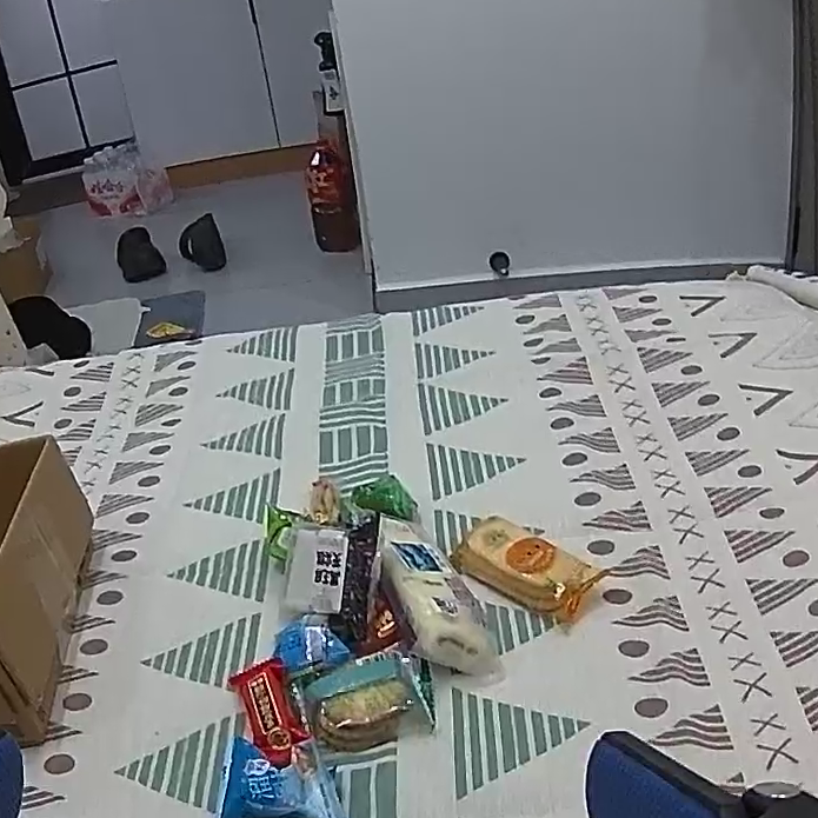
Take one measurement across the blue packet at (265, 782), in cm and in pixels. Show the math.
True span ≈ 5.5 cm
Edge pixels: (225, 781), (335, 784)
Span in the image = sqrt((335 - 225)^2 + (784 - 781)^2) = 110 px
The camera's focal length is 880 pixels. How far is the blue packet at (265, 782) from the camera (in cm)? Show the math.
Depth = focal length * true span / span in the image = 880 * 5.5 / 110 = 44.0 cm
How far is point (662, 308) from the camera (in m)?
0.756
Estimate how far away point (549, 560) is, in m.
0.509
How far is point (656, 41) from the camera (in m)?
1.412
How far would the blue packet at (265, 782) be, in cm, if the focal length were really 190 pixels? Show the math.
Depth = focal length * true span / span in the image = 190 * 5.5 / 110 = 9.5 cm
